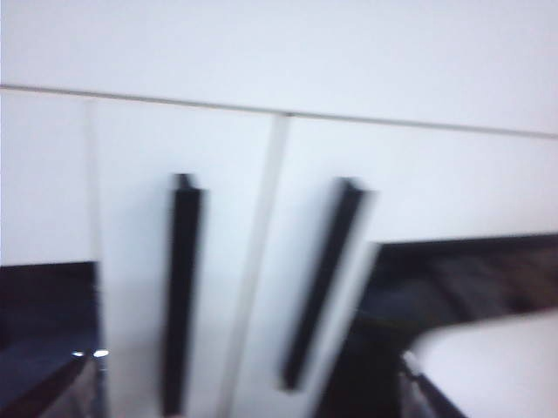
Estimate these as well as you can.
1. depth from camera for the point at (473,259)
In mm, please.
approx. 275 millimeters
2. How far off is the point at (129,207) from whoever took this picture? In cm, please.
approx. 15.8 centimeters
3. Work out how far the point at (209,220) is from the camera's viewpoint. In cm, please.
approx. 17.5 centimeters
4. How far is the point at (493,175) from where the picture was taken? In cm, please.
approx. 22.9 centimeters
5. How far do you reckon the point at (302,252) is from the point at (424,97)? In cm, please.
approx. 9.5 centimeters
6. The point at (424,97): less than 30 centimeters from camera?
yes
